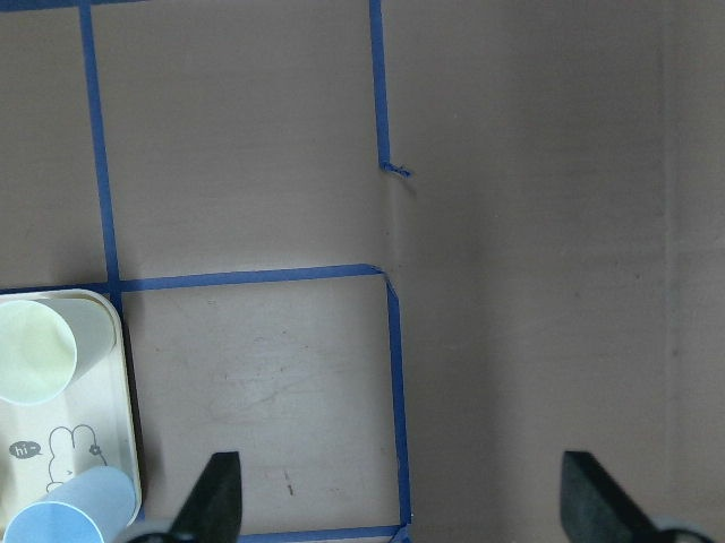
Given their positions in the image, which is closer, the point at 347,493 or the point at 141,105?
the point at 141,105

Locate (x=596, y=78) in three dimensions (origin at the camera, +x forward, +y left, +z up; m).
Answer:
(0.438, -0.192, 0.161)

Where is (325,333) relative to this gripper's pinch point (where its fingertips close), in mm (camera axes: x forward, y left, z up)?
(298, 48, 4)

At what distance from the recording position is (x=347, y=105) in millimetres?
440

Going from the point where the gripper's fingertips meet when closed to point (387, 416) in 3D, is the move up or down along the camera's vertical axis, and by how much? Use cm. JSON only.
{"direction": "down", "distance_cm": 7.2}

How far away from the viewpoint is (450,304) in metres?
0.456

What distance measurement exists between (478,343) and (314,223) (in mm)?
177

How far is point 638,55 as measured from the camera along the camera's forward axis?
1.432ft

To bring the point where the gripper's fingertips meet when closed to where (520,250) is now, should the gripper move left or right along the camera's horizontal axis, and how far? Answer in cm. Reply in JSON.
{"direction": "right", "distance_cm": 12.0}

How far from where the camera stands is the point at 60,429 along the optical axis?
1.534 ft

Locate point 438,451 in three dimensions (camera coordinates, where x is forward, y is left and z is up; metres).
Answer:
(0.469, -0.064, -0.162)

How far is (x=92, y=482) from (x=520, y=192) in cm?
43.3

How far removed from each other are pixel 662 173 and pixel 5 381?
56.3cm

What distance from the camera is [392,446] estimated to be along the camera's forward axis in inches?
18.43

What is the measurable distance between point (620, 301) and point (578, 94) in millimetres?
181

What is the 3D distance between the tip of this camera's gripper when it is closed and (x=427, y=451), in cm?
32.8

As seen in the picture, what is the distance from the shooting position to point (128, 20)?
43.4cm

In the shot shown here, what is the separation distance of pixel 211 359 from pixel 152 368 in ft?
0.174

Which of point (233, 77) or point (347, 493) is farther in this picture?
point (347, 493)

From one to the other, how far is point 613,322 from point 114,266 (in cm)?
43.7

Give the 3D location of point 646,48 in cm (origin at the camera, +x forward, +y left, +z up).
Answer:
(43.6, -23.3, 18.6)

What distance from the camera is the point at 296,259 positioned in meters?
0.453

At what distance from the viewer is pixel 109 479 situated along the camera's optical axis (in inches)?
17.50

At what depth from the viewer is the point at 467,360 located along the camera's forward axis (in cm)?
46.1

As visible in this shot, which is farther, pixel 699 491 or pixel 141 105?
pixel 699 491
